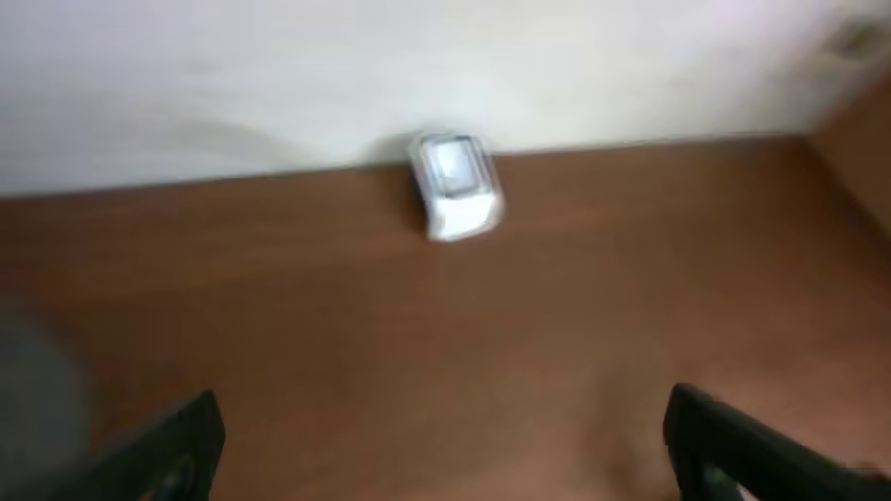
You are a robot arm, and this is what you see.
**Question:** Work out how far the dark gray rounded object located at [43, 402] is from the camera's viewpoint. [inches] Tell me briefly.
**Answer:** Maybe 16.3 inches.

